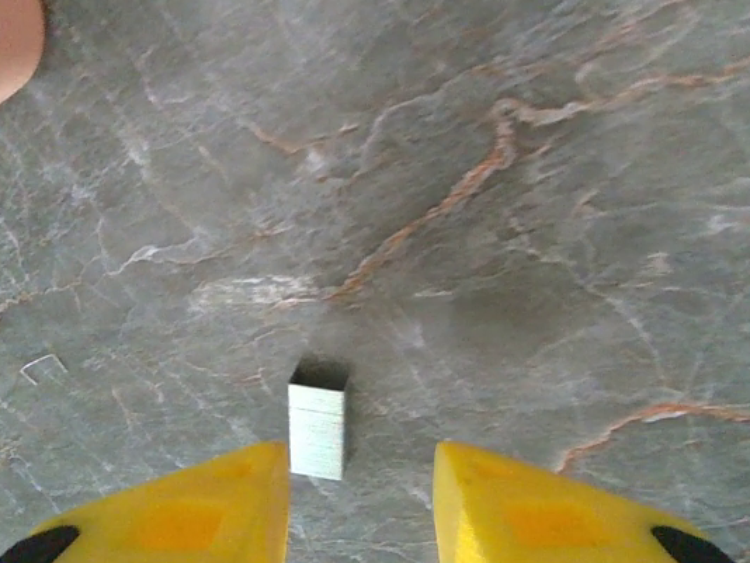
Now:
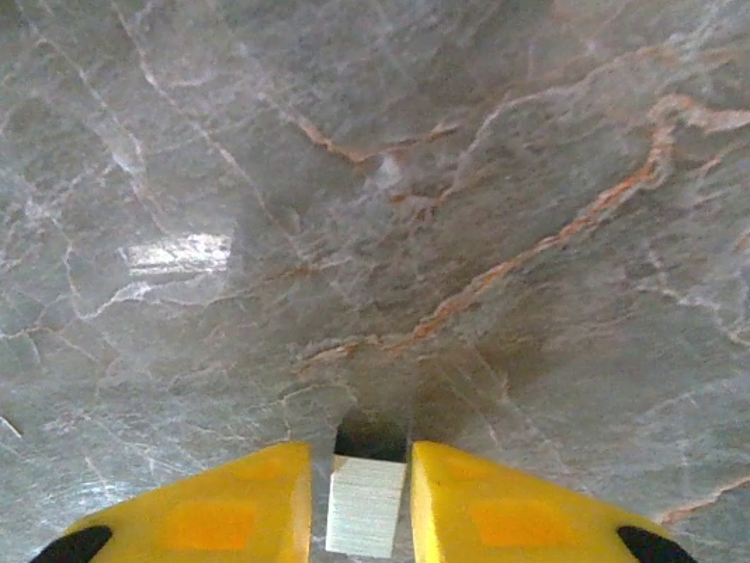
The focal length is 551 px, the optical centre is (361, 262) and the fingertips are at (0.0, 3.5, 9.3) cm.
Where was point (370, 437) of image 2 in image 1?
[320, 374]
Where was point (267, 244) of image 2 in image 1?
[234, 216]
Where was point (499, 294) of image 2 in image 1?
[404, 253]
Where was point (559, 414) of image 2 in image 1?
[465, 357]
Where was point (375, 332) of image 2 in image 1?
[316, 284]
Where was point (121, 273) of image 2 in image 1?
[136, 239]
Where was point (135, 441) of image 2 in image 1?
[148, 377]
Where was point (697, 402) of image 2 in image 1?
[573, 346]
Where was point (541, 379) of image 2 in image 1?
[446, 325]
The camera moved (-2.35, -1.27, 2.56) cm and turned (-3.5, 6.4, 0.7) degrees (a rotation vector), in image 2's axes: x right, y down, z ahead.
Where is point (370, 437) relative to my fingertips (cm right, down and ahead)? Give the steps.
Same point in image 1: (320, 374)
Lens distortion: small
Without the rotation = (320, 374) rotated by (3.5, -6.4, -0.7) degrees = (259, 342)
Parallax in x = 259 - 370 = -111 px
Pixels from centre = 259 - 361 = -102 px
Depth = (focal length × move right - pixels from centre × move ahead) / parallax = (551 × (-2.35) - (-102) × 2.56) / (-111) = (-1294.85 - (-261.12)) / (-111) = -1033.73 / (-111) = 9.3 cm
Right of the camera = (x - centre x) × depth / focal length = (370 - 361) × 9.3 / 551 = 0.2 cm
Down from the camera = (y - centre y) × depth / focal length = (437 - 262) × 9.3 / 551 = 3.0 cm
From the fingertips = (right, down, depth) - fingertips = (0.2, 3.0, 9.3) - (0.0, 3.5, 9.3) = (0.2, -0.5, 0.0) cm
Is that point where the fingertips would close? yes
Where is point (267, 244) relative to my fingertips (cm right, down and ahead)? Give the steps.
Same point in image 1: (234, 216)
Lens distortion: small
Without the rotation = (234, 216) rotated by (3.5, -6.4, -0.7) degrees = (165, 182)
Parallax in x = 165 - 267 = -102 px
Pixels from centre = 165 - 361 = -196 px
Depth = (focal length × move right - pixels from centre × move ahead) / parallax = (551 × (-2.35) - (-196) × 2.56) / (-102) = (-1294.85 - (-501.76)) / (-102) = -793.09 / (-102) = 7.8 cm
Right of the camera = (x - centre x) × depth / focal length = (267 - 361) × 7.8 / 551 = -1.3 cm
Down from the camera = (y - centre y) × depth / focal length = (244 - 262) × 7.8 / 551 = -0.3 cm
From the fingertips = (right, down, depth) - fingertips = (-1.3, -0.3, 7.8) - (0.0, 3.5, 9.3) = (-1.3, -3.8, -1.5) cm
Is that point where the fingertips would close? no
